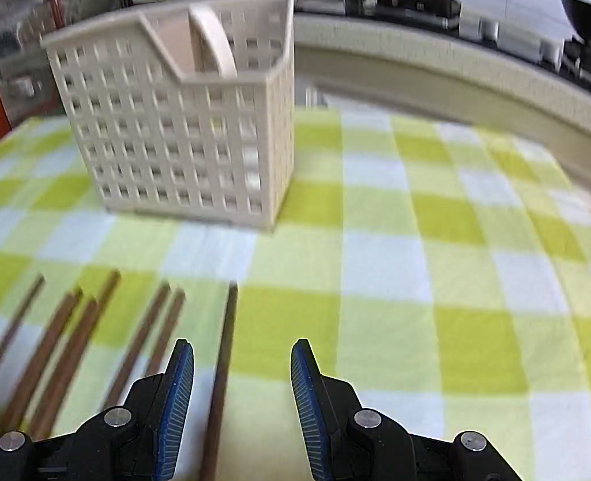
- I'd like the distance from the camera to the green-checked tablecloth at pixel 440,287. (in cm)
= 20.8
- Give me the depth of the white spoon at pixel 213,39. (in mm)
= 204
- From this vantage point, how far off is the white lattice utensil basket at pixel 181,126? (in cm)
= 19.2
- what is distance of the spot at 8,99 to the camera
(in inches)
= 59.7
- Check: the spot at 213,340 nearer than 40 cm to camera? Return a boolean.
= True
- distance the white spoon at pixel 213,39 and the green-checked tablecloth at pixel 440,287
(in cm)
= 21.4
